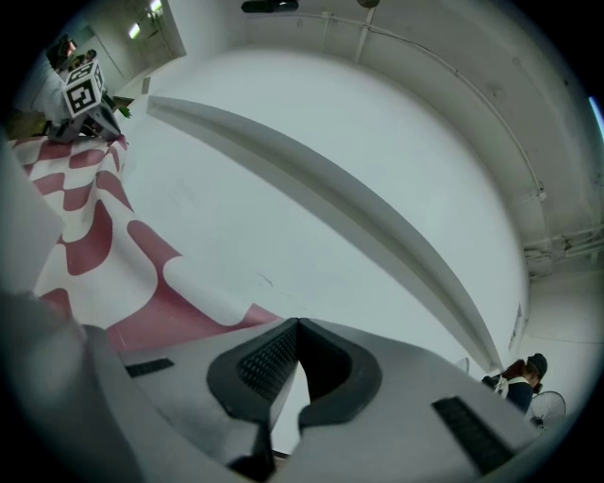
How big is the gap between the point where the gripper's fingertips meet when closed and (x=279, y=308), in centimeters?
48.2

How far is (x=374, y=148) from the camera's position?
51.5 cm

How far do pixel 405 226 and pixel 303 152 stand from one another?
51.1cm

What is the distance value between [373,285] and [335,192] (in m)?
0.451

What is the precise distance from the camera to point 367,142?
518mm

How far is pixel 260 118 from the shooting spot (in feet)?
1.644

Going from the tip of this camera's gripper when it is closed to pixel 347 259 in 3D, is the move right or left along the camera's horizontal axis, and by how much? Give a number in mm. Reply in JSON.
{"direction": "right", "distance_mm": 201}

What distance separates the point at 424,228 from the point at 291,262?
56.1 centimetres

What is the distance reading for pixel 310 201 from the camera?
62.0 centimetres

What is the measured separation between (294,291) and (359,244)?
1.121 feet

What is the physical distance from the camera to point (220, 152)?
2.087 feet

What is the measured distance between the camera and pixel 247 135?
62.3cm

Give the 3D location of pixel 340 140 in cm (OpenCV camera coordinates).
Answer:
(15.9, -44.3, 50.7)

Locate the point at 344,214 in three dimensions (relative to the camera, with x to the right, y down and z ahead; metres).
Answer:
(0.193, -0.141, 0.622)

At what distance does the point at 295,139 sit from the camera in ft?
1.599

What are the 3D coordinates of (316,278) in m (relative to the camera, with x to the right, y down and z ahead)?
(0.058, 0.135, 0.568)

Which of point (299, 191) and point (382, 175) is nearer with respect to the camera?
point (382, 175)

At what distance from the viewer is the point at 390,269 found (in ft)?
1.955

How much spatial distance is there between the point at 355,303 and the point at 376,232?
0.334m

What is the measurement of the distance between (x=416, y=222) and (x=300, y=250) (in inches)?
19.06

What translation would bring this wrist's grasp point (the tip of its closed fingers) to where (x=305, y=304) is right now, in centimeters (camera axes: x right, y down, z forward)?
(1.9, 18.3, 44.2)

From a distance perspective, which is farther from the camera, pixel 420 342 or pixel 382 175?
pixel 420 342

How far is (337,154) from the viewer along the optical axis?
490 millimetres

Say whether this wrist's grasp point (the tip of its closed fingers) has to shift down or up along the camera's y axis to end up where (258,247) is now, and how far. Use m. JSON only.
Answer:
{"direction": "up", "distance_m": 0.045}

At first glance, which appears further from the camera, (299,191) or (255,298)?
(299,191)
